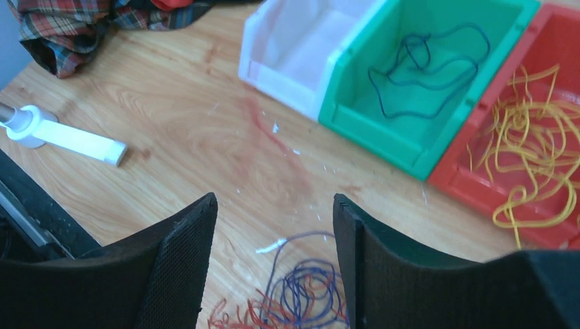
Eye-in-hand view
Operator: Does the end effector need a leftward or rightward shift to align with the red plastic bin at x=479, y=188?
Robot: Looks like right.
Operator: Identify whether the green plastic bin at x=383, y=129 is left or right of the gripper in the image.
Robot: Right, as far as I can tell.
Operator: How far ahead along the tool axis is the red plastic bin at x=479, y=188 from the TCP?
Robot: Estimated 5.8 centimeters.
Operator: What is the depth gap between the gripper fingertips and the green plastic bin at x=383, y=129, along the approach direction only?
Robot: Still 12.0 centimeters.
